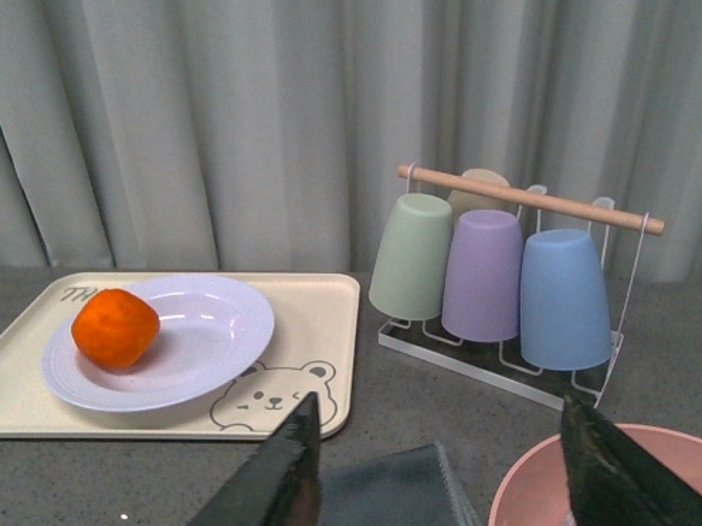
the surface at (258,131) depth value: 0.668 m
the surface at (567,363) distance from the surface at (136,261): 0.582 m
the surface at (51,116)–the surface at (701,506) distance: 0.742 m
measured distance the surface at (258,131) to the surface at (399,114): 0.165 m
